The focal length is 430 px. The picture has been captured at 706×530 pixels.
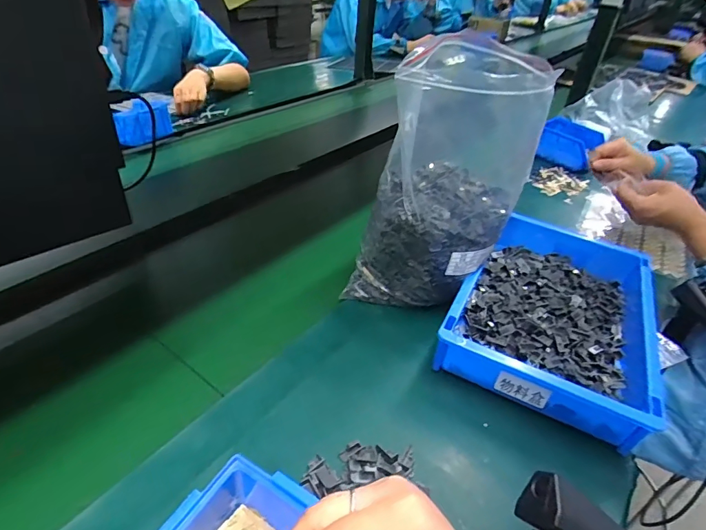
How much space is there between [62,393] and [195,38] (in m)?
1.206

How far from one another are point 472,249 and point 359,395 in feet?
0.673

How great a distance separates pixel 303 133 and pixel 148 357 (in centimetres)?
101.8

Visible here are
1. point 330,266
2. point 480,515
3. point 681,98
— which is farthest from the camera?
point 681,98

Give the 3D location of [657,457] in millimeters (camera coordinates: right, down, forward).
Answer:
(523, 330, 747)

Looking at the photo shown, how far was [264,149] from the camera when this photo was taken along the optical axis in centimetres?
141.4

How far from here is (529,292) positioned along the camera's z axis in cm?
56.5

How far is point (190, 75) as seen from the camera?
1183 mm

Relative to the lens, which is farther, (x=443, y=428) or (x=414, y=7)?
(x=414, y=7)

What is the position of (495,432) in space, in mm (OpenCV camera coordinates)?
(145, 170, 441)

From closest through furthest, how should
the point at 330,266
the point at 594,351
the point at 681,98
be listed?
the point at 594,351 → the point at 330,266 → the point at 681,98

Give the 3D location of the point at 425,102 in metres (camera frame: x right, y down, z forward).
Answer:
(0.096, -0.215, 0.574)

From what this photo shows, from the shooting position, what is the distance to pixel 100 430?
443 mm

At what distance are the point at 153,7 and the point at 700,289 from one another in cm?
145.1

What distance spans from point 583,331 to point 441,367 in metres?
0.184

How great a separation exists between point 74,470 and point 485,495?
0.389 metres

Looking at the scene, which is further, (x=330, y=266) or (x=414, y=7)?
(x=414, y=7)

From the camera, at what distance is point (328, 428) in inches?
16.87

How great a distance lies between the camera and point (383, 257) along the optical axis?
0.530m

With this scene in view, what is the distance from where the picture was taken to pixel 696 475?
71.2cm

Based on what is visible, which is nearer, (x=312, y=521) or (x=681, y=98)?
(x=312, y=521)

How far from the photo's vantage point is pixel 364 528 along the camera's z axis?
7.97 inches

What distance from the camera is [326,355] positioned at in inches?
19.32
